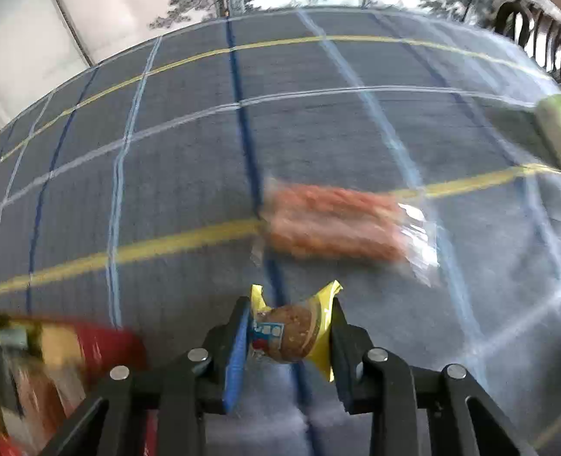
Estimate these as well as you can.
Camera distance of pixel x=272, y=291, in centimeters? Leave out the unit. 13.6
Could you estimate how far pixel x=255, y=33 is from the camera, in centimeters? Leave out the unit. 25.8
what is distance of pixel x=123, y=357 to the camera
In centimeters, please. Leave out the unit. 10.5
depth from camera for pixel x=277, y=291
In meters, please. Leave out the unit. 0.136
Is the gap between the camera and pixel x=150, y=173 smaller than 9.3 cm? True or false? false
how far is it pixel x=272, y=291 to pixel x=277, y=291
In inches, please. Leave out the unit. 0.1
